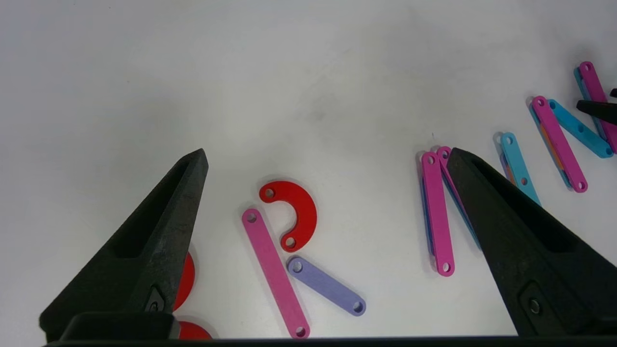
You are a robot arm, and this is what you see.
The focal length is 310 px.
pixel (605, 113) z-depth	378 mm
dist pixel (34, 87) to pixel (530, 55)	552 mm
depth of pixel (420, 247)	326 mm
